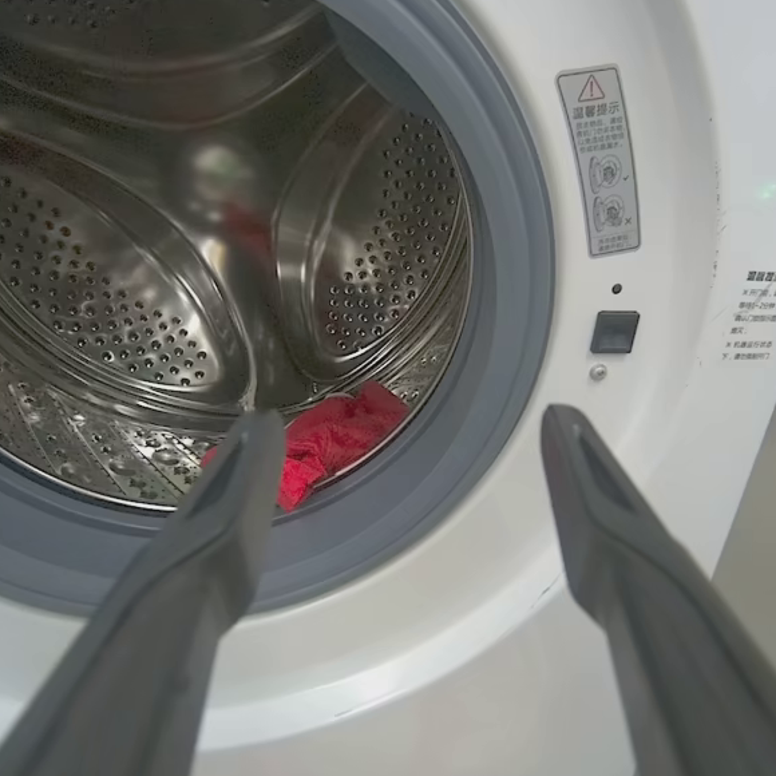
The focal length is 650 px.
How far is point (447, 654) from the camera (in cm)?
38.9
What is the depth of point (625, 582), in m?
0.072
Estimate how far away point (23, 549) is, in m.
0.320
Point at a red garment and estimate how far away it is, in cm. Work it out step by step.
Pixel: (347, 424)
Endpoints: (308, 410), (349, 464)
Size in pixels = sqrt((349 - 308)^2 + (464 - 410)^2) = 68 px
Actual size: about 4.4 cm
Distance from the camera = focal length * actual size / size in pixels = 650 * 4.4 / 68 = 42.1 cm
